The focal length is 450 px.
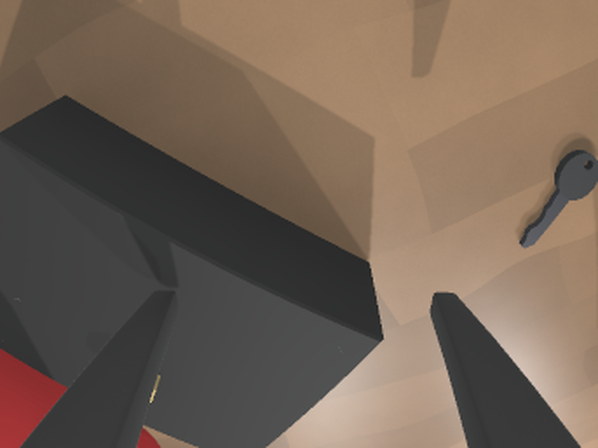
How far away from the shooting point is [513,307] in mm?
174

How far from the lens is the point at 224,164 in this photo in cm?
14.4

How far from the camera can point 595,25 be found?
116 mm

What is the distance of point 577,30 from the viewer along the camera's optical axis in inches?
4.62

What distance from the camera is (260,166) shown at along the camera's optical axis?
144mm

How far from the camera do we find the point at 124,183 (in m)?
0.12

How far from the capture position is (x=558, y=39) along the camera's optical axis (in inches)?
4.70

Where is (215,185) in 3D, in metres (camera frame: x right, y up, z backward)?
(-0.027, 0.012, -0.143)

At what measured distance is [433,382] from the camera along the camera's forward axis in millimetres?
197

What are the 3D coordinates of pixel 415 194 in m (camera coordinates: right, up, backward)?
(0.039, 0.009, -0.148)
